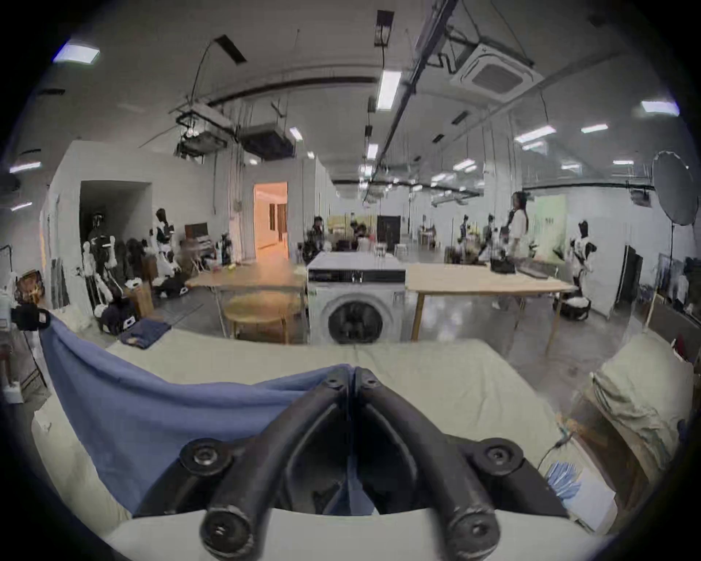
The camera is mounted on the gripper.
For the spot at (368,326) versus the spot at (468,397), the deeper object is the spot at (368,326).
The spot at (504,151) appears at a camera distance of 4.3 m.
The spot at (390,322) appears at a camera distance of 1.3 m.
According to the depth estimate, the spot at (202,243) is 4.3 m from the camera.
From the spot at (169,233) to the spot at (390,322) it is 3.8 m.
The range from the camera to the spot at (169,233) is 2.6 m.
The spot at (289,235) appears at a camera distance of 6.0 m.
